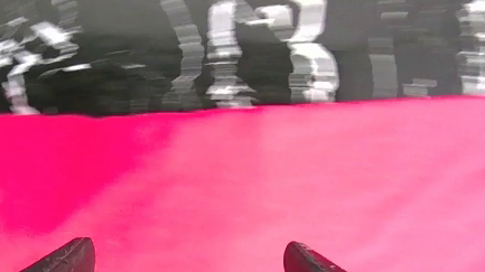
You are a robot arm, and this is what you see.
How deep is the red cloth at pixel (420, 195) relative to the fingertips, in the gripper's pointing direction? Answer: About 3.8 inches.
distance left right from fingers to the red cloth? Answer: 5.7 inches right.
